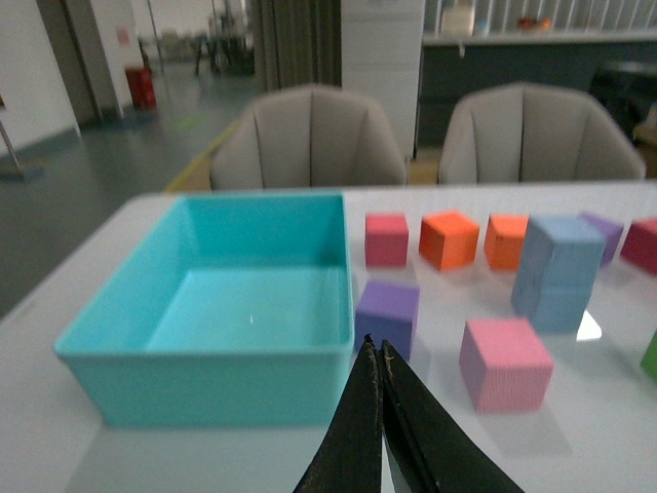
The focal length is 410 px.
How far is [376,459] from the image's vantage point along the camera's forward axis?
64mm

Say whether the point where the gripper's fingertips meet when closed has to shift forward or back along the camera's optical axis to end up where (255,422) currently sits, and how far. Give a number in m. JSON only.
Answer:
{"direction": "forward", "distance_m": 0.262}

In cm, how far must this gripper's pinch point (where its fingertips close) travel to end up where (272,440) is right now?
30.3

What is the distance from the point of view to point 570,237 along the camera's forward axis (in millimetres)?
417

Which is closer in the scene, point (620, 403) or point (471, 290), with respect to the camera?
point (620, 403)

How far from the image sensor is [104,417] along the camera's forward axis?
363 mm

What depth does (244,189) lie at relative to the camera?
1.044 meters

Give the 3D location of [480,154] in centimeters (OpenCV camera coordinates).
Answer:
(39.1, -25.1, 104.5)

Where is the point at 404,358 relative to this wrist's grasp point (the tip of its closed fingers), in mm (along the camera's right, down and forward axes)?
(71, 90, 327)

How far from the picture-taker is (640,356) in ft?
1.430

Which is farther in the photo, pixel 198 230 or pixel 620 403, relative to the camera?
pixel 198 230

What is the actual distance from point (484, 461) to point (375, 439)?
0.67 inches

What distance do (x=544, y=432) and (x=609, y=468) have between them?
50mm

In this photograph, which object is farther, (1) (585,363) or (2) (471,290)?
(2) (471,290)

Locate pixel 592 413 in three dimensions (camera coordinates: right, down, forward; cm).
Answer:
(24.4, 14.9, 37.5)

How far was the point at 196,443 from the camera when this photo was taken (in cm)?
36.1

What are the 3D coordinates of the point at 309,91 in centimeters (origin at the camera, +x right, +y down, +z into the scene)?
(-5.0, -42.4, 108.1)

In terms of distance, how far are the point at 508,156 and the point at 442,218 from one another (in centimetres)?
59.0

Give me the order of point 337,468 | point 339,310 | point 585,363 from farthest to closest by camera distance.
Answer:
point 339,310
point 585,363
point 337,468

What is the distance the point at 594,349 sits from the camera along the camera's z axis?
0.447 metres

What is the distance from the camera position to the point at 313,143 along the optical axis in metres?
1.074

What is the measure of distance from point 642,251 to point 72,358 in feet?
2.277

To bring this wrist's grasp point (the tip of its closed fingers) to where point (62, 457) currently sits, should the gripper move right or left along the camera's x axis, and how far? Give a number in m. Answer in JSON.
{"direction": "left", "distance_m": 0.242}

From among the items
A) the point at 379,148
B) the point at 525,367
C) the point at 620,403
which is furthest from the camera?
the point at 379,148

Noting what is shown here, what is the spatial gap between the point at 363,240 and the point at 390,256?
0.318 ft

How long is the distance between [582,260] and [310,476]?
1.465 ft

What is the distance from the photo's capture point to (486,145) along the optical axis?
3.423 feet
